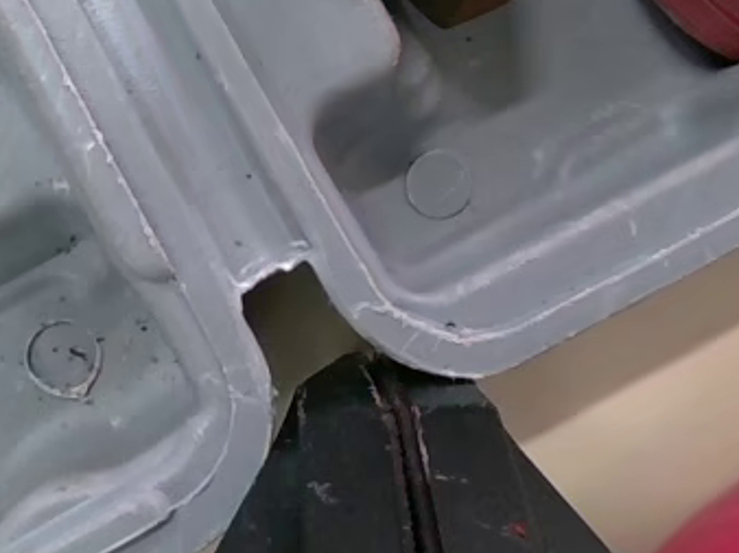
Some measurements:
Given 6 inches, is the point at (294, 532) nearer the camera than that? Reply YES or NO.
YES
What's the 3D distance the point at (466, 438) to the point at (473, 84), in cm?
4.3 centimeters or so.
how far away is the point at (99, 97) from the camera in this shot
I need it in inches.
The camera is 3.2 inches from the point at (99, 97).
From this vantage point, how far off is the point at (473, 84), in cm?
The camera is 10.0 centimeters from the point at (473, 84).
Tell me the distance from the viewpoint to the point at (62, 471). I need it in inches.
I'd say 3.5 inches.
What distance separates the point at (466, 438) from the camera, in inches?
It's about 3.1 inches away.
